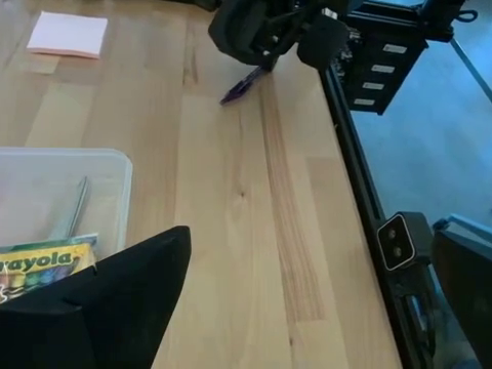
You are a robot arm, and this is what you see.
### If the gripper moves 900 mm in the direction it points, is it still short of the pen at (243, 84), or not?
nope

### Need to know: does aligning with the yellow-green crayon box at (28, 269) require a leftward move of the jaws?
yep

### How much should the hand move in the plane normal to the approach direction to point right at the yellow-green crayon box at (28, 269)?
In gripper coordinates, pointing the fingers straight at the yellow-green crayon box at (28, 269) calls for a shift of 180 mm to the left and 70 mm down.

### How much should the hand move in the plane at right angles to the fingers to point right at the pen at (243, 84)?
It needs 61 mm to the left and 35 mm up.

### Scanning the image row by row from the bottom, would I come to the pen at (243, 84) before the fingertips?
Nope.

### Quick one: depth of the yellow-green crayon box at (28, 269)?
Looks like 219 mm.

